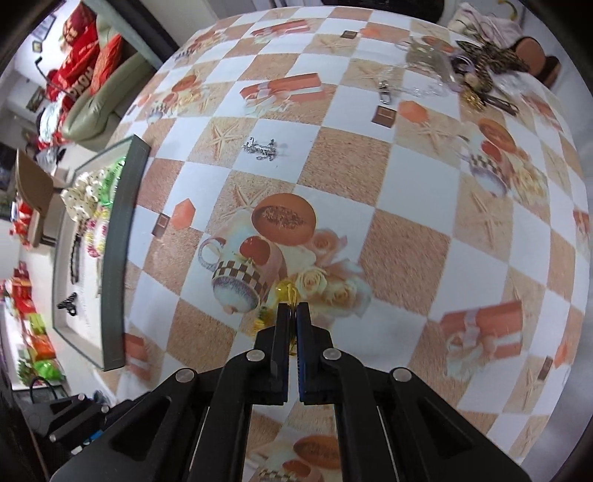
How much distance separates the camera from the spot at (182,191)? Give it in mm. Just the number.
213

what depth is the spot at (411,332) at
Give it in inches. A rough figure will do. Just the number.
6

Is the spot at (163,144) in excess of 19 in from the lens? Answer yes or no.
No

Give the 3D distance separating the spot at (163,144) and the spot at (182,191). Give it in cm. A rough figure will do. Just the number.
10

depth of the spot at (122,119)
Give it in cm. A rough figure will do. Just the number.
29

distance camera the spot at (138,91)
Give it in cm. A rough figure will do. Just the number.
68

